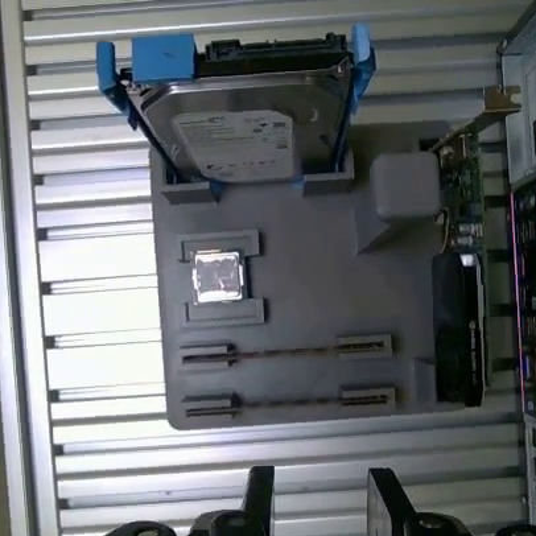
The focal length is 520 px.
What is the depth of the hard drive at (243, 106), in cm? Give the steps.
Physical size ~ 10.9 cm
Edges: (125, 113), (357, 101)
Size in the image = sqrt((357 - 125)**2 + (113 - 101)**2) = 232 px
Distance from the camera = focal length * physical size / size in the image = 520 * 10.9 / 232 = 24.4 cm
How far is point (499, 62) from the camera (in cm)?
37.2
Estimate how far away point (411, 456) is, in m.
0.378
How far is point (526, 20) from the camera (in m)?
0.326
